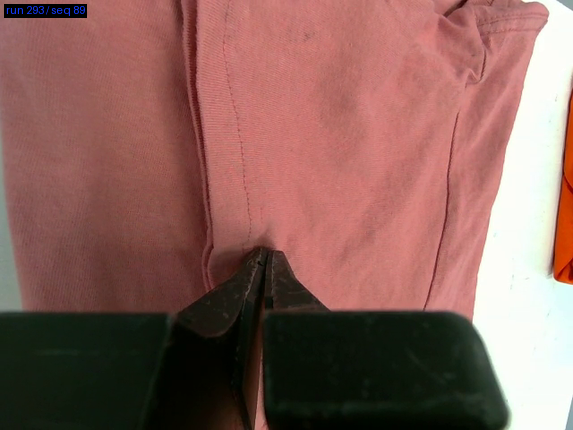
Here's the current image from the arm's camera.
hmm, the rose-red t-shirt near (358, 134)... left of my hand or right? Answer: Right.
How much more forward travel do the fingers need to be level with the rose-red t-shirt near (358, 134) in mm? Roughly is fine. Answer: About 54 mm.
